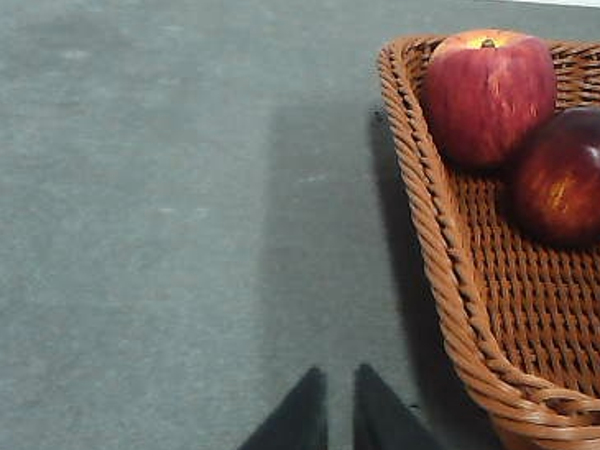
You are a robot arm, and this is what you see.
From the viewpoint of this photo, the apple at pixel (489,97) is 35.8 centimetres away.
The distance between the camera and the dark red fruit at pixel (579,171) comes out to 31.4 centimetres.
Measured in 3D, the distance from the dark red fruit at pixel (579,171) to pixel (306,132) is 18.0 centimetres.
